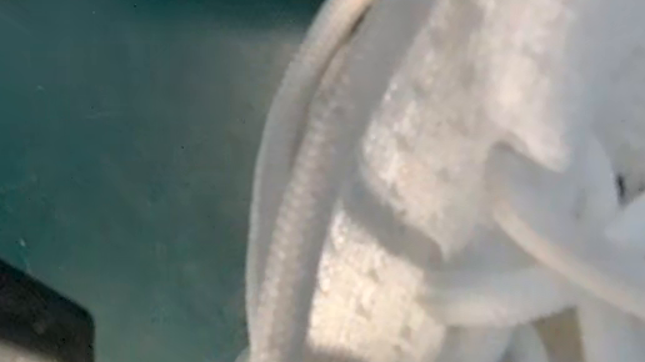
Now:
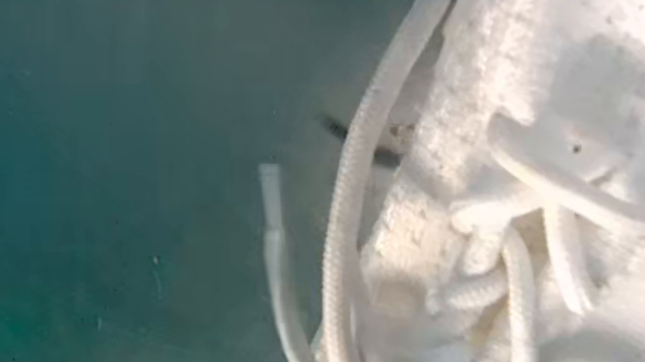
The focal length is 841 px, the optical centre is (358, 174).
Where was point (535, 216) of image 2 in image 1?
[565, 317]
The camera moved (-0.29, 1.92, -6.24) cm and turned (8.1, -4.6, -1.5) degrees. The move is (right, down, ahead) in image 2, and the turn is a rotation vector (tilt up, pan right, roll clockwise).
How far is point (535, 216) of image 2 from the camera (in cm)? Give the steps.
Match in image 1: (565, 317)
Lens distortion: small, but non-square pixels can throw off triangulation
Depth ≈ 14.8 cm
